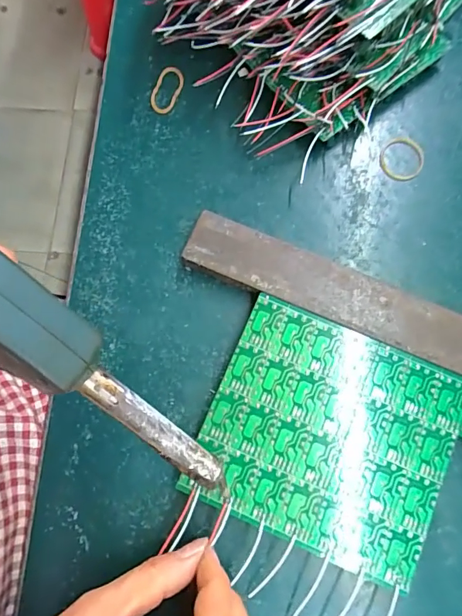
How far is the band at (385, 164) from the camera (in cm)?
28.6
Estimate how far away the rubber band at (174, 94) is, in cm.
30.5
